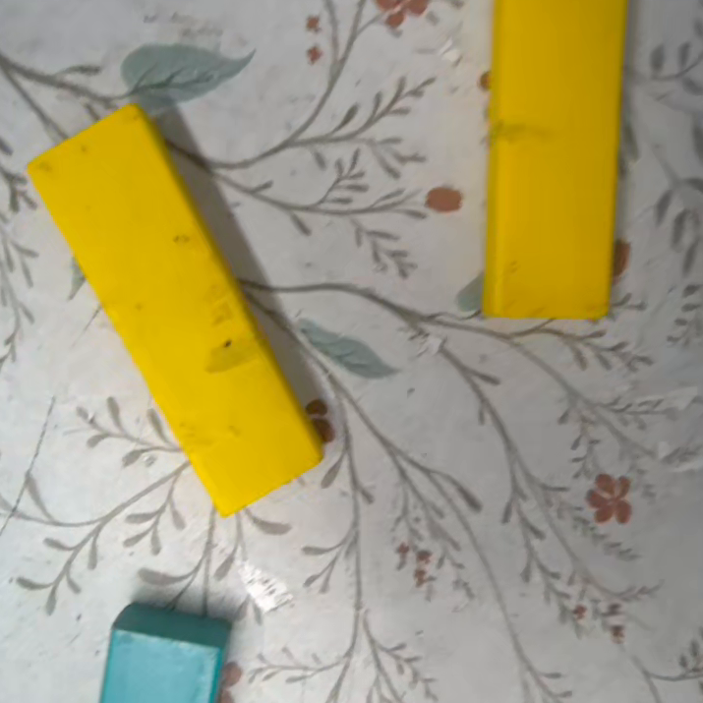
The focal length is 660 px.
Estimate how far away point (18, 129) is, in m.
0.16
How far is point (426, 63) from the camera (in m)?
0.17
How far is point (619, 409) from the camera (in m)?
0.18
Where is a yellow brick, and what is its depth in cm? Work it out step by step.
Position in the image: (110, 185)
Edge pixels: (123, 341), (233, 280)
Size in the image = sqrt((233 - 123)**2 + (341 - 280)**2) = 126 px
Real size ~ 3.0 cm
Depth = focal length * real size / size in the image = 660 * 3.0 / 126 = 15.7 cm
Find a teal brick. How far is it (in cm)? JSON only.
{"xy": [169, 648], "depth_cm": 17.1}
